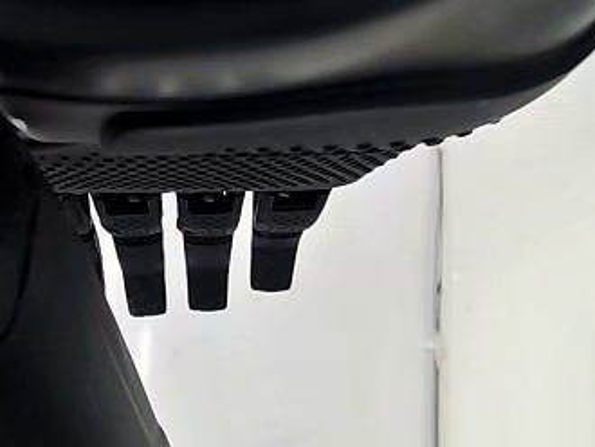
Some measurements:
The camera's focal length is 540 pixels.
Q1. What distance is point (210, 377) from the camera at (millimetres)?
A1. 548 millimetres.

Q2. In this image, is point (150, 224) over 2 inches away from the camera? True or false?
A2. true

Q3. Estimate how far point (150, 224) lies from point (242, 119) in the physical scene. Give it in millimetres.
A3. 76 millimetres

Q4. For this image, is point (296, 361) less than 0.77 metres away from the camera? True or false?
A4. true

